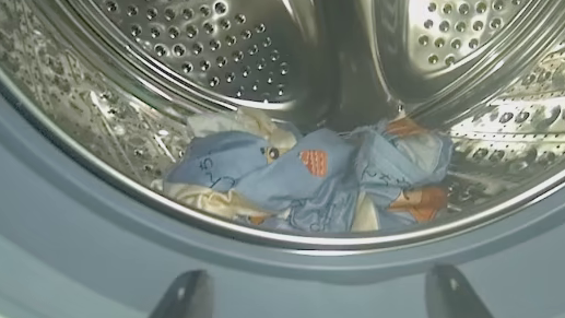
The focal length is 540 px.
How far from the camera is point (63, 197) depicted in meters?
0.200

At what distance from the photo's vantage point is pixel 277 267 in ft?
0.740

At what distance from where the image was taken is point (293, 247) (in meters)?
0.244

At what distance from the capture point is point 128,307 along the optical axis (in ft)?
0.598

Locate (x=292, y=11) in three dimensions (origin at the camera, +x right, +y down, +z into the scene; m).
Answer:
(0.008, -0.121, 0.454)

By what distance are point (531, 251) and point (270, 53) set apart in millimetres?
306

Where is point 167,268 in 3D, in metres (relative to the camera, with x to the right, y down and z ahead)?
(-0.044, 0.042, 0.210)

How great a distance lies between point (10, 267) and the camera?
165mm

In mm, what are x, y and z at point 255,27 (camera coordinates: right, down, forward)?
(-22, -107, 453)

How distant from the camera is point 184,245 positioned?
8.86 inches

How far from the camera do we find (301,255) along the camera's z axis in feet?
0.781

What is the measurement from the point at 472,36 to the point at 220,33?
0.210 metres

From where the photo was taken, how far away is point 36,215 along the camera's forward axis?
0.601 feet

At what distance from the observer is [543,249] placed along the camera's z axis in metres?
0.202
